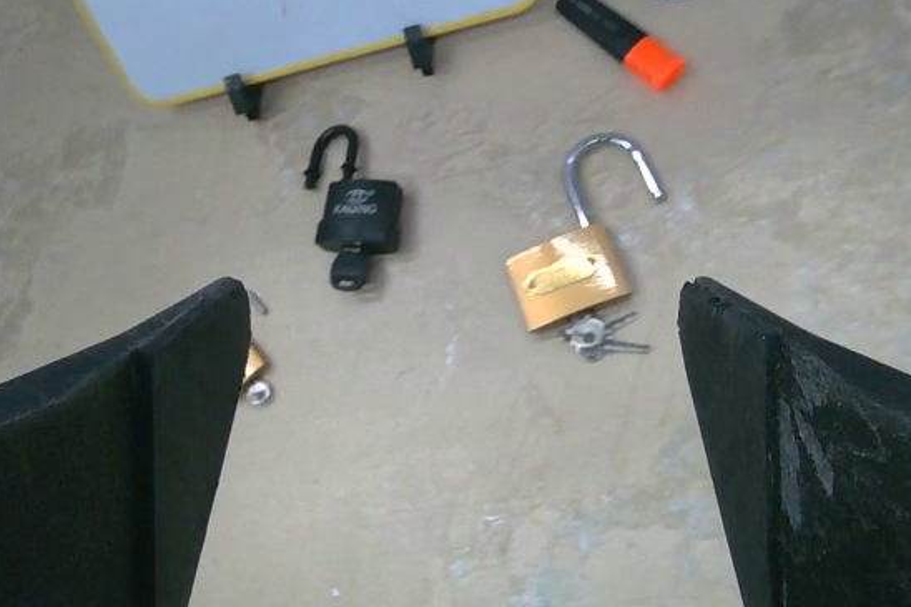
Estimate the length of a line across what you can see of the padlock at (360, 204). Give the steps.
True span ≈ 5.5 cm
Edges: (325, 212), (402, 196)
Apparent span = √((402 − 325)² + (212 − 196)²) = 79 px
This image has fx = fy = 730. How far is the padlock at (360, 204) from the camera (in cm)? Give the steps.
Distance = focal length × true span ÷ apparent span = 730 × 5.5 ÷ 79 = 50.8 cm
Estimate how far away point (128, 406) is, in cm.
9.6
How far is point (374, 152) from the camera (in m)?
0.541
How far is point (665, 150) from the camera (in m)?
0.474
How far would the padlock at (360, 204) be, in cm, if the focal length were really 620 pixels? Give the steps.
Distance = focal length × true span ÷ apparent span = 620 × 5.5 ÷ 79 = 43.2 cm
